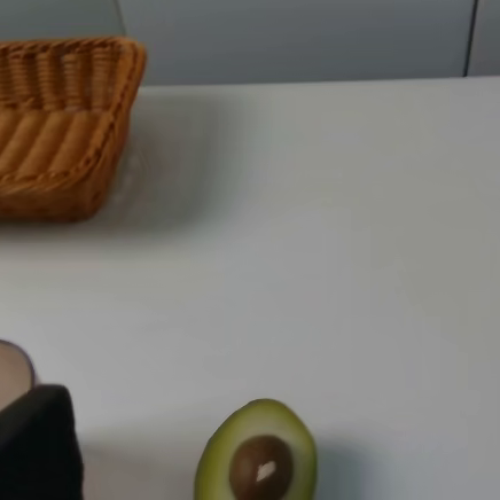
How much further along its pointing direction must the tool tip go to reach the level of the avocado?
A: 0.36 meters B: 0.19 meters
B
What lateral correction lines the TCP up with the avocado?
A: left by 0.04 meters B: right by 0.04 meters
A
